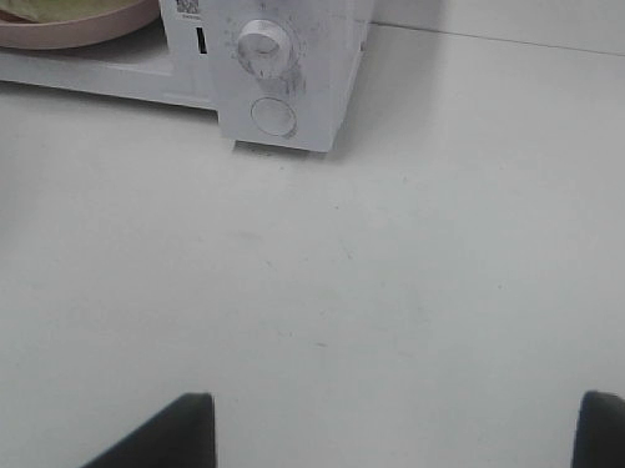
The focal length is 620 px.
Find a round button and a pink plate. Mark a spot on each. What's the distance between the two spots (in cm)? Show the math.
Round button: pixel (275, 117), depth ≈ 49.6 cm
Pink plate: pixel (82, 31), depth ≈ 50.7 cm
Gap in the image plane ≈ 17.2 cm
Depth gap = 50.7 - 49.6 = 1.1 cm
Total distance = sqrt(gap in the image plane^2 + depth gap^2) = sqrt(17.2^2 + 1.1^2) = 17.2 cm
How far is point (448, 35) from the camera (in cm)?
68.1
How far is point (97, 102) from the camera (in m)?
0.56
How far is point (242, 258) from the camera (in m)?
0.46
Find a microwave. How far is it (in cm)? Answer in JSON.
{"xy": [268, 63], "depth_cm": 43.9}
